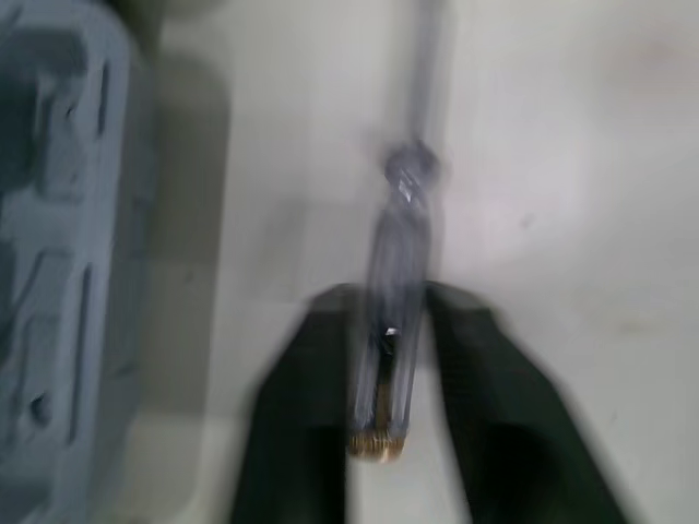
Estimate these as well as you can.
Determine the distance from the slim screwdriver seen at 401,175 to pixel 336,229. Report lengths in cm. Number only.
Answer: 2
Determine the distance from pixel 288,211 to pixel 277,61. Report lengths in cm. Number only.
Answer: 4
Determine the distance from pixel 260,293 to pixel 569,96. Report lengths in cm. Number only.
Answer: 9
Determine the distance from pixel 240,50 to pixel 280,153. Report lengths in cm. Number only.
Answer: 3
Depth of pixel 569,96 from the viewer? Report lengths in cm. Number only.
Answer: 10
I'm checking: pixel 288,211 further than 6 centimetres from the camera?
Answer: Yes.
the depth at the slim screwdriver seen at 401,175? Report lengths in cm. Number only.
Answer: 10
